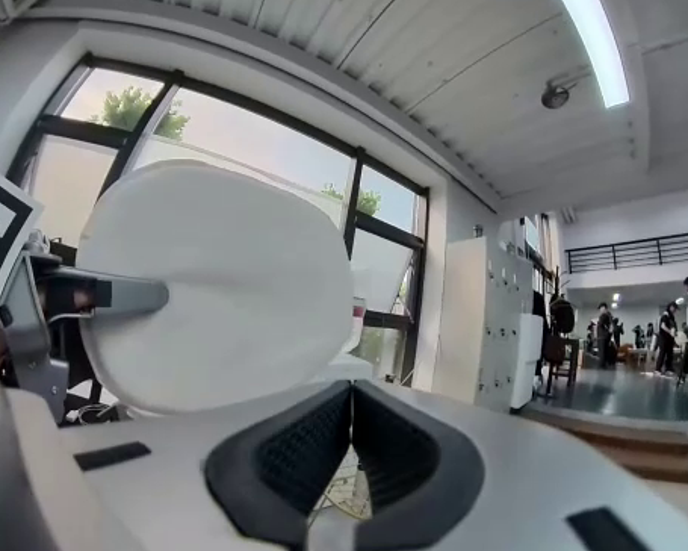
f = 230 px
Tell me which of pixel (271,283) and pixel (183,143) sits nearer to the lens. pixel (271,283)
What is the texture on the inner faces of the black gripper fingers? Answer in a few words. Bumpy, grid-like texture
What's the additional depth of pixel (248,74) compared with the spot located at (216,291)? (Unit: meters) roughly 1.07 m
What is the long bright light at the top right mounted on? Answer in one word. Ceiling
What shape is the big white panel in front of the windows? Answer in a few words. Rounded oval
